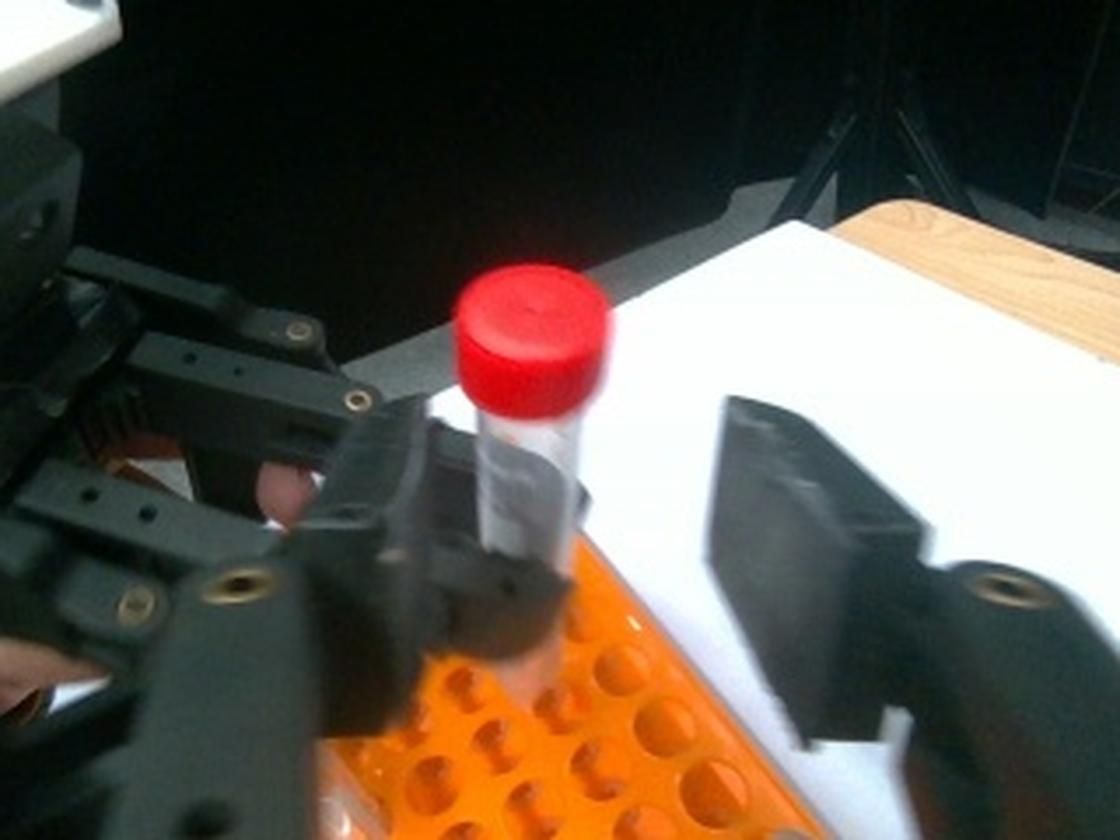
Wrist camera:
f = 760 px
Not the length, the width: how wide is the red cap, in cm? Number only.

2

